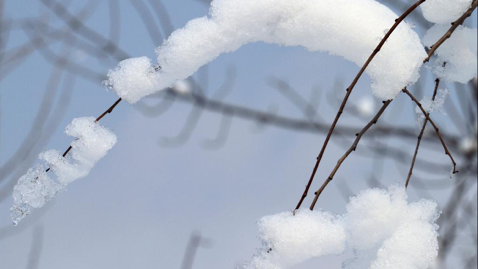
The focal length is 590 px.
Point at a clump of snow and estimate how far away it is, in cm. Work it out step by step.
Pixel: (61, 166)
Endpoints: (12, 212), (104, 127)
Size in the image = sqrt((104 - 12)**2 + (212 - 127)**2) = 125 px
True size ~ 7.5 cm
Depth = focal length * true size / size in the image = 590 * 7.5 / 125 = 35.4 cm
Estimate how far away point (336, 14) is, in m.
0.36
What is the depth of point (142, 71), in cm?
35.4
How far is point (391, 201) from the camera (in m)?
0.34
